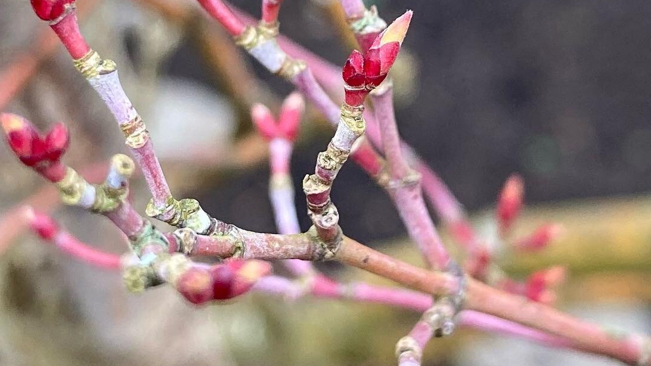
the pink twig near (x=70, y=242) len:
1.5 cm
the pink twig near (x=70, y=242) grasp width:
0.3 cm
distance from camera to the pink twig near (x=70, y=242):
18.6 cm
